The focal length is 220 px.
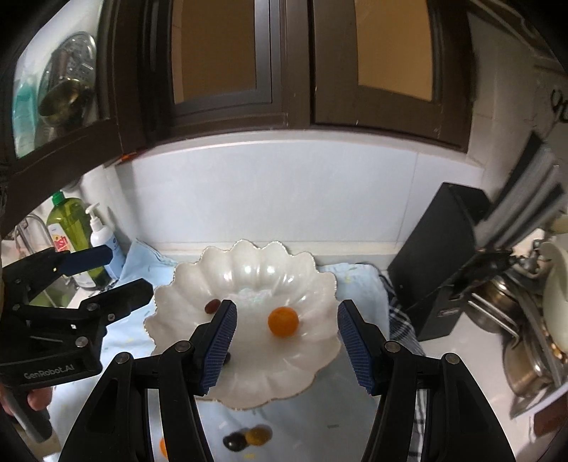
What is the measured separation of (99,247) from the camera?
5.45 inches

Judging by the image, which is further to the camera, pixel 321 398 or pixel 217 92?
pixel 217 92

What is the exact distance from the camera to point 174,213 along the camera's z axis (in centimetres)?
36.9

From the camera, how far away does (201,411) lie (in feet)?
0.672

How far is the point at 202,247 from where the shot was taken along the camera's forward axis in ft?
1.357

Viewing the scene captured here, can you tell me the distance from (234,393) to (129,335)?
0.224 metres

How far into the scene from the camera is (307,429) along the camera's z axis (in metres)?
0.190

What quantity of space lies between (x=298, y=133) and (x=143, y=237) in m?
0.375

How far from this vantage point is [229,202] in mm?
355

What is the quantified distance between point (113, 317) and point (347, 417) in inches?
10.35

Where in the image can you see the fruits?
[249, 438]

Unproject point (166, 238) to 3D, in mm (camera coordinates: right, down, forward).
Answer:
(-250, -13, 404)

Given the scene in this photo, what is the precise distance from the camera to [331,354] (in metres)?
0.222

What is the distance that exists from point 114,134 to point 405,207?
0.524 m

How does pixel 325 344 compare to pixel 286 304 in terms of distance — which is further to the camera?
pixel 286 304

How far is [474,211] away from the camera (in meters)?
0.180

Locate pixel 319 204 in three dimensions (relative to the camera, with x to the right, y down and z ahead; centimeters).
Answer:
(5.4, -6.6, 35.6)

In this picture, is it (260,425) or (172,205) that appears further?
(172,205)
